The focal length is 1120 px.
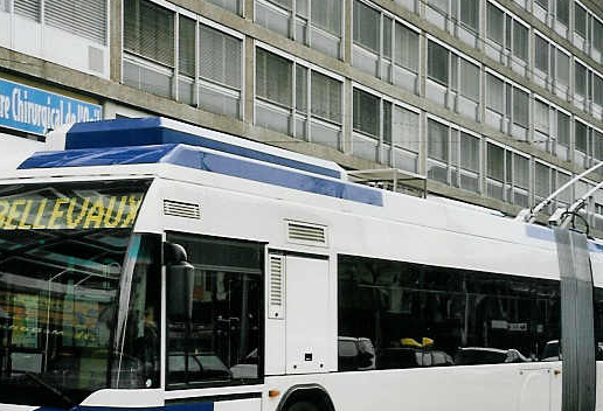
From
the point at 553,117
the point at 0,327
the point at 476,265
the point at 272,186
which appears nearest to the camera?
the point at 0,327

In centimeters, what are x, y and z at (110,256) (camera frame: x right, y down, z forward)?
(-139, 37, 807)

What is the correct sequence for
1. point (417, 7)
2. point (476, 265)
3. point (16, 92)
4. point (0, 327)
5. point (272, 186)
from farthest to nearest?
1. point (417, 7)
2. point (16, 92)
3. point (476, 265)
4. point (272, 186)
5. point (0, 327)

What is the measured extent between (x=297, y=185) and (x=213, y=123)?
1771 centimetres

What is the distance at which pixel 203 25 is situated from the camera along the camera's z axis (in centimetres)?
2797

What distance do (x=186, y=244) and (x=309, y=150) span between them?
23.6 metres

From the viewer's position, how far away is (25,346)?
26.3 feet

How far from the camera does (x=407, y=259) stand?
39.3 feet

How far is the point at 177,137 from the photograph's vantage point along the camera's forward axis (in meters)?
9.38

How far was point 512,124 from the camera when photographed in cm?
4675

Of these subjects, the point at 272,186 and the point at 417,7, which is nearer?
the point at 272,186

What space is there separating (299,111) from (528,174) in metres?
19.1

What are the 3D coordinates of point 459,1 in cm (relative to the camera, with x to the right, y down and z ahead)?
(594, -766, 4299)

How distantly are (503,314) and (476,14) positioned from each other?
104 ft

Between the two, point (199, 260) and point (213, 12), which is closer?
point (199, 260)

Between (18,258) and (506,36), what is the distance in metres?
40.7

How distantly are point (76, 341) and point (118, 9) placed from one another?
18035 mm

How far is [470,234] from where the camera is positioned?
13.7m

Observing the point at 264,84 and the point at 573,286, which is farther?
the point at 264,84

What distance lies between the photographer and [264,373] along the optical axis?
937cm

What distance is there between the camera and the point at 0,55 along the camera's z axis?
863 inches

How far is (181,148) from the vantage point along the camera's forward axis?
887cm

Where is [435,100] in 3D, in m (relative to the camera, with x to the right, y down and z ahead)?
(4.73, -3.70, 40.28)
